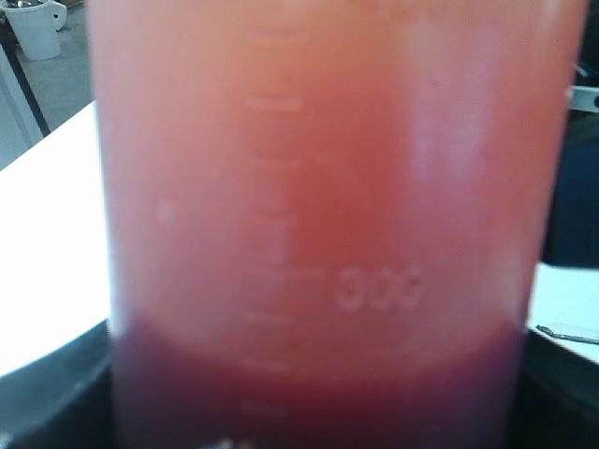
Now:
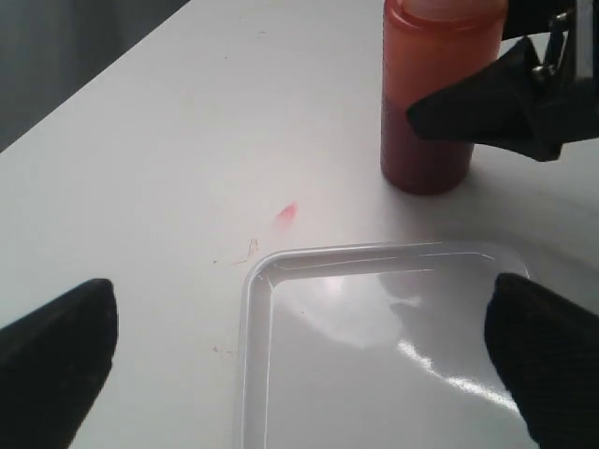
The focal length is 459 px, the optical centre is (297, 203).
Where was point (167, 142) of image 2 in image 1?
out of view
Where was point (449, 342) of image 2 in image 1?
out of view
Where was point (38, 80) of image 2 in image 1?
out of view
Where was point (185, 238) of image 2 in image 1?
out of view
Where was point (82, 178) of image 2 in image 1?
out of view
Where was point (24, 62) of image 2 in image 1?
out of view
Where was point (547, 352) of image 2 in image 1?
on the gripper
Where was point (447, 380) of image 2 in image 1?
out of view
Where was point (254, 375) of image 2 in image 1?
out of view
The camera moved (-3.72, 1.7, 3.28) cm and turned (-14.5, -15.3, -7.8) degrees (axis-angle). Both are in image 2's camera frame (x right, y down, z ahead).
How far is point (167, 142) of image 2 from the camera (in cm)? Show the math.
Match in image 1: out of view, so can't triangulate
Depth by eye ≈ 44.8 cm
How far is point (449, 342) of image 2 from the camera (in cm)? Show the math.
Match in image 1: out of view, so can't triangulate
Depth by eye ≈ 29.8 cm
